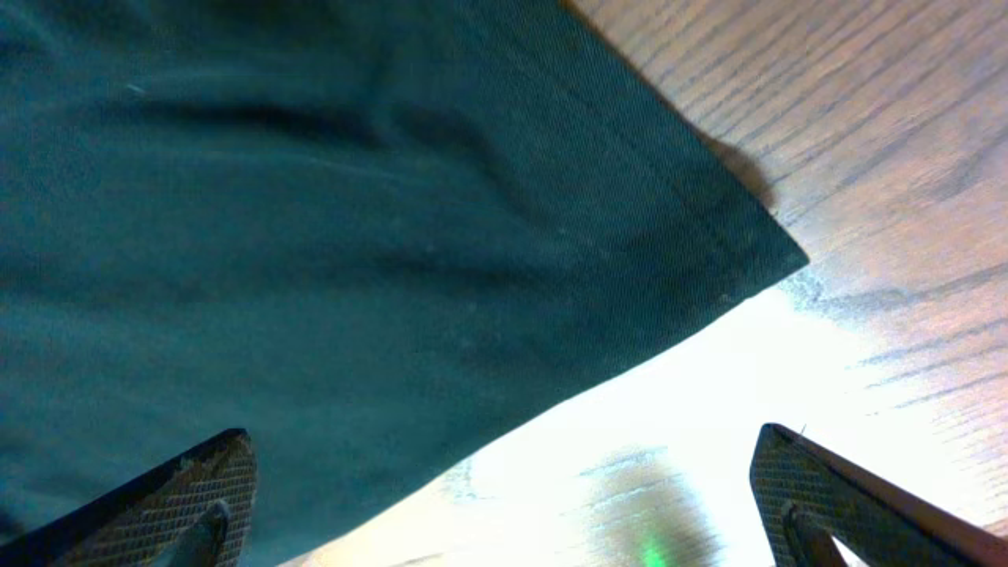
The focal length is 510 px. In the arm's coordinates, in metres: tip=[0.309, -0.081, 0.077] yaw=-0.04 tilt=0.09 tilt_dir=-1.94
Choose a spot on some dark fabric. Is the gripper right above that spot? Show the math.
Dark fabric: at (372, 219)
Spot straight below the gripper: (508, 252)
Offset right in the picture ≈ -0.045 m
Offset up in the picture ≈ 0.011 m
Picture right, in the arm's axes = (cos(yaw), sin(yaw)) = (cos(-0.04), sin(-0.04)) = (0.999, -0.040)
Picture up, in the arm's axes = (-sin(yaw), cos(yaw)) = (0.040, 0.999)
Move = offset right * picture right + offset up * picture up = -0.045 * (0.999, -0.040) + 0.011 * (0.040, 0.999) = (-0.045, 0.013) m
Goal = tip + move = (0.309, -0.081) + (-0.045, 0.013) = (0.264, -0.068) m
Length of the move = sqrt((-0.045)^2 + 0.013^2) = 0.047 m
Lined up (within 0.02 m)? 0.047 >= 0.02, so no
